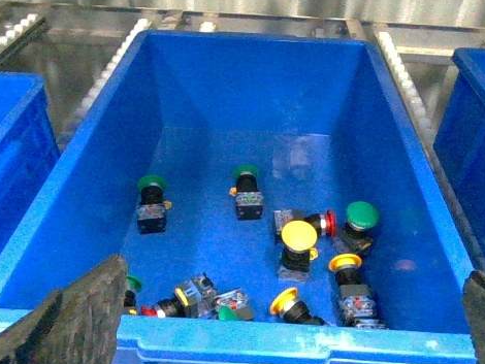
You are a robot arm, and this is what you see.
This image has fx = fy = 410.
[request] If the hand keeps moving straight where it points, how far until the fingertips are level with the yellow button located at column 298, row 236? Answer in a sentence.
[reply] In the pointing direction, the distance still to close between the jaws and the yellow button located at column 298, row 236 is 29.4 cm.
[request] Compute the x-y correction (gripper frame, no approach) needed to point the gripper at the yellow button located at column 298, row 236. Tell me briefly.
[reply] The gripper should go 3.9 cm right and 21.5 cm down.
